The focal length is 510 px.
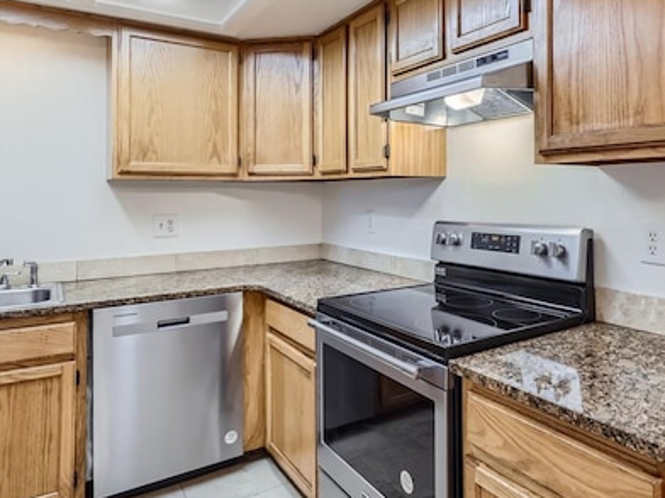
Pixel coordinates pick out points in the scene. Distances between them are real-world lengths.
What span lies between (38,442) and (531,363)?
1.90 m

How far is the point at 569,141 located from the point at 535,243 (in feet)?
1.52

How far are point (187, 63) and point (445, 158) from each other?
4.55ft

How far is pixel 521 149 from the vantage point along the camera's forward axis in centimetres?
176

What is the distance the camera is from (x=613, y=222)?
1.45 metres

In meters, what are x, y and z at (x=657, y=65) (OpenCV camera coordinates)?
(0.73, -0.41, 1.02)

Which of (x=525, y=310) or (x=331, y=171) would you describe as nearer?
(x=525, y=310)

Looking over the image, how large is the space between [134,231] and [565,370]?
2310mm

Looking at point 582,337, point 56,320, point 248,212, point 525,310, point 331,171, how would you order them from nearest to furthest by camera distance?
point 582,337 < point 525,310 < point 56,320 < point 331,171 < point 248,212

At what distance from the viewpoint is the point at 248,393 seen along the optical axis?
2498mm

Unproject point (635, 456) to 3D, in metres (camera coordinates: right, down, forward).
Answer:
(0.52, 0.36, 0.84)

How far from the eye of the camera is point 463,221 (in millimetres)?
2067

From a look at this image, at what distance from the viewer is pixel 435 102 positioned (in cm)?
173

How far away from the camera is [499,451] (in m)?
1.12

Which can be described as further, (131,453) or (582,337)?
(131,453)

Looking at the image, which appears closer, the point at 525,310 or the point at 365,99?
the point at 525,310

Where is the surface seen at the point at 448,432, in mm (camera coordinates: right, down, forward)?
(290, 448, 1249)

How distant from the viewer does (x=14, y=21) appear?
2325 millimetres

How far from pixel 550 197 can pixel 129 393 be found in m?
1.83

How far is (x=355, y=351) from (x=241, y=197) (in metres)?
1.67

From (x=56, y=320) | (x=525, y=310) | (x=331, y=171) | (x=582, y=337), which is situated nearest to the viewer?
(x=582, y=337)

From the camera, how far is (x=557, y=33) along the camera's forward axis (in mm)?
1257

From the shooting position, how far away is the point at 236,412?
2471mm
